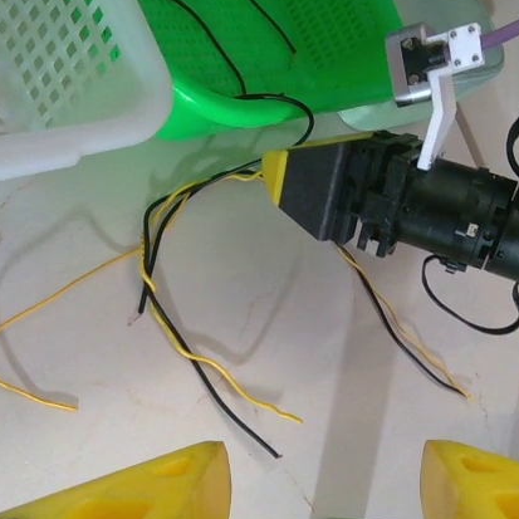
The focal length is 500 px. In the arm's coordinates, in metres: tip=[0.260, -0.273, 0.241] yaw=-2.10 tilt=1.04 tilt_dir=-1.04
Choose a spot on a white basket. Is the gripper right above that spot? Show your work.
White basket: at (42, 74)
Spot straight below the gripper: (49, 486)
Offset right in the picture ≈ -0.054 m
Offset up in the picture ≈ 0.214 m
Picture right, in the arm's axes = (cos(yaw), sin(yaw)) = (cos(-2.10), sin(-2.10)) = (-0.505, -0.863)
Picture up, in the arm's axes = (-sin(yaw), cos(yaw)) = (0.863, -0.505)
Move = offset right × picture right + offset up × picture up = -0.054 × (-0.505, -0.863) + 0.214 × (0.863, -0.505) = (0.212, -0.061) m
New position = tip + move = (0.260, -0.273) + (0.212, -0.061) = (0.472, -0.334) m
Length of the move = √(0.212² + (-0.061)²) = 0.221 m
Lined up (within 0.02 m)? 0.221 ≥ 0.02, so no
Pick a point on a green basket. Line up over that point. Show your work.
Green basket: at (337, 24)
Spot straight below the gripper: (49, 486)
Offset right in the picture ≈ 0.148 m
Offset up in the picture ≈ 0.382 m
Picture right, in the arm's axes = (cos(yaw), sin(yaw)) = (cos(-2.10), sin(-2.10)) = (-0.505, -0.863)
Picture up, in the arm's axes = (-sin(yaw), cos(yaw)) = (0.863, -0.505)
Move = offset right × picture right + offset up × picture up = 0.148 × (-0.505, -0.863) + 0.382 × (0.863, -0.505) = (0.255, -0.321) m
New position = tip + move = (0.260, -0.273) + (0.255, -0.321) = (0.515, -0.594) m
Length of the move = √(0.255² + (-0.321)²) = 0.410 m
Lined up before the move (within 0.02 m)? 0.410 ≥ 0.02, so no
